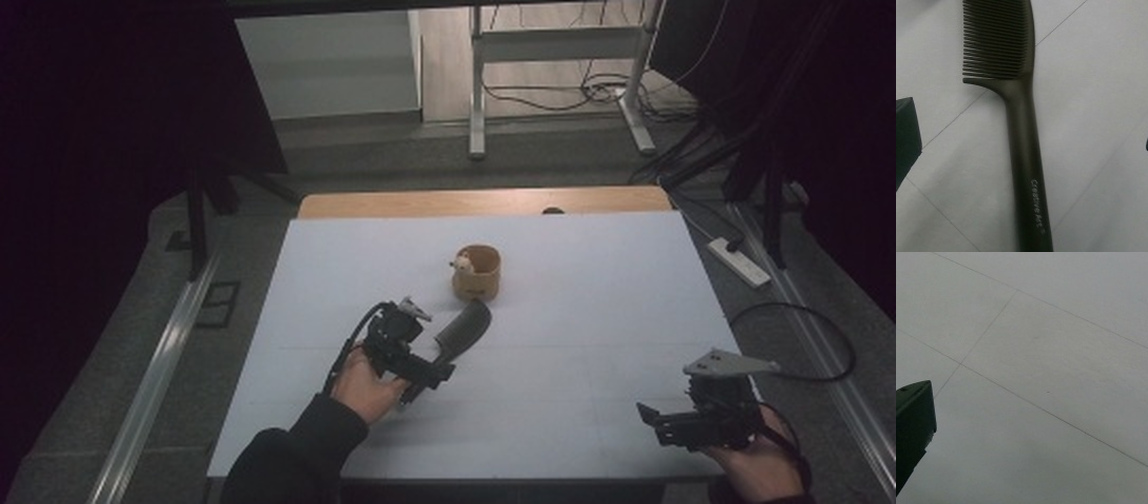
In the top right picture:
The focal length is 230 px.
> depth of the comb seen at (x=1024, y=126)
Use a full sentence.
The photo places the comb seen at (x=1024, y=126) at a depth of 141 mm.
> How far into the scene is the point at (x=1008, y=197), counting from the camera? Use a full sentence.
The estimated depth of the point at (x=1008, y=197) from the camera is 142 mm.
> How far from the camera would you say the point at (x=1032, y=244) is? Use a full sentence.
Seen from the camera, the point at (x=1032, y=244) lies at a depth of 127 mm.
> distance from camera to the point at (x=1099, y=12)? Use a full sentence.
From where the picture was taken, the point at (x=1099, y=12) is about 182 mm away.
